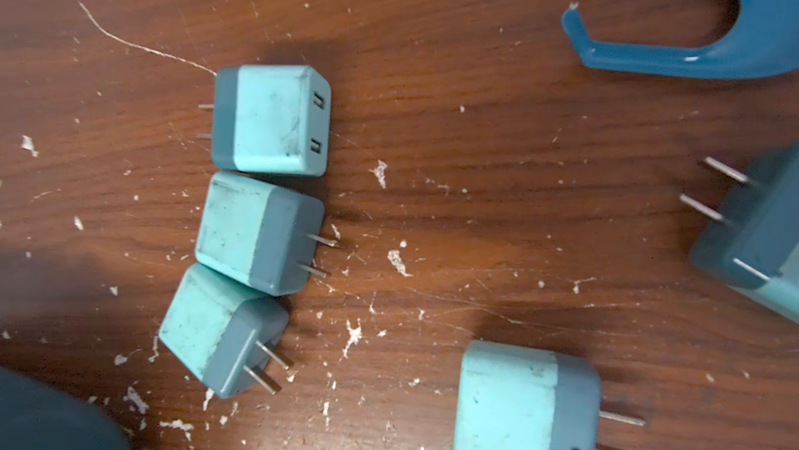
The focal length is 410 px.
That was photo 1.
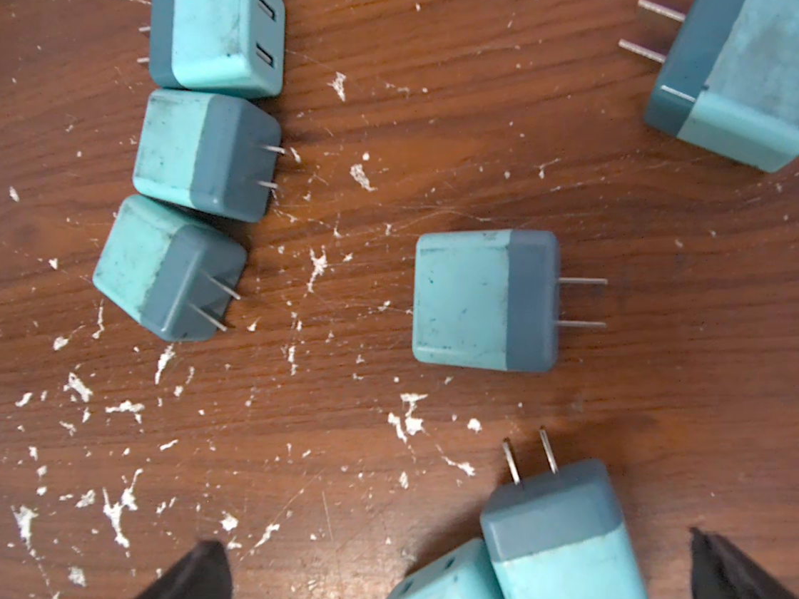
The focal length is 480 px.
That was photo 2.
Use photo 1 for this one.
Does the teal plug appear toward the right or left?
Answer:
Left
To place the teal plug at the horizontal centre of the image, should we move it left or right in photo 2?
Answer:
Right
